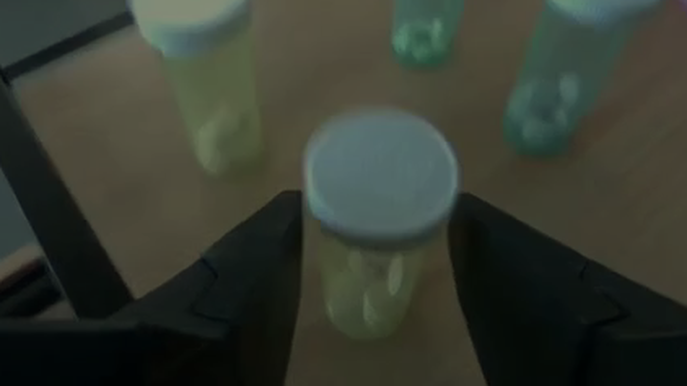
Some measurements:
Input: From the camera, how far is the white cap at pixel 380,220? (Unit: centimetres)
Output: I'd say 9 centimeters.
